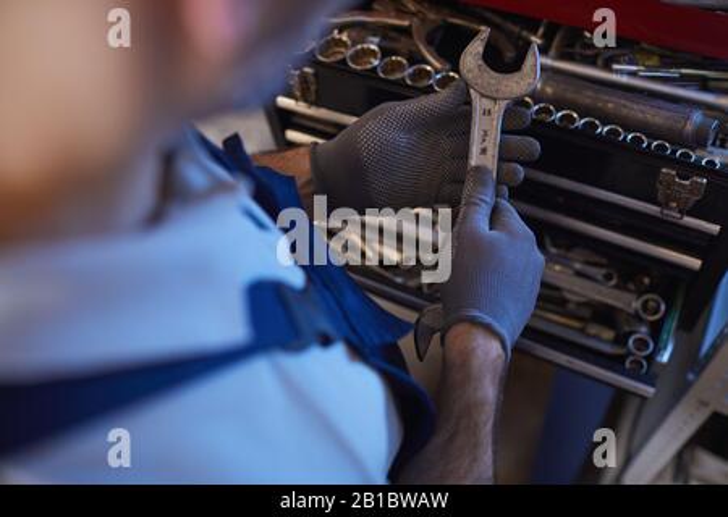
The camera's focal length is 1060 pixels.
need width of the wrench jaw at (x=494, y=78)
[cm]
6.5

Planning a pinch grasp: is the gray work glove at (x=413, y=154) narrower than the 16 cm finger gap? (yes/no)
Yes

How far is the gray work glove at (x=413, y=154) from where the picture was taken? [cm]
92.8

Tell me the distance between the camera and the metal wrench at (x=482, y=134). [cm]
87.6

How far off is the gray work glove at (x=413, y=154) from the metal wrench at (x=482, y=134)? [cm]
7.7

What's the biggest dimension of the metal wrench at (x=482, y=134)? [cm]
27.4

